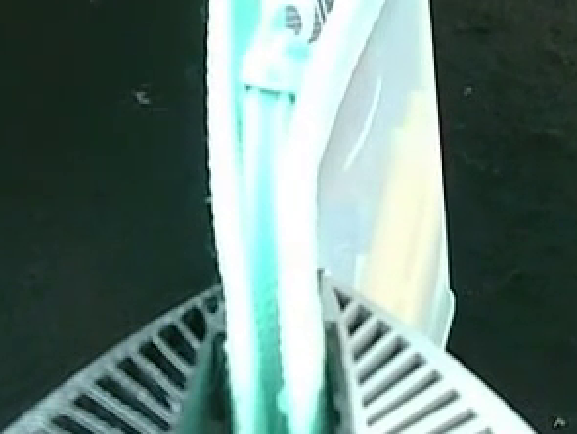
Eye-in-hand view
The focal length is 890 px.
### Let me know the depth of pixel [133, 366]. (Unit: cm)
11.7

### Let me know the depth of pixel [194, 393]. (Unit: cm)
11.4

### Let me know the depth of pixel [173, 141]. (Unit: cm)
31.9

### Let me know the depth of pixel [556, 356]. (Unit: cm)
29.5

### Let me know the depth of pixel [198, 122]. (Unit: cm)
31.9

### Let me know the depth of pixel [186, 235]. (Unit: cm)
31.5

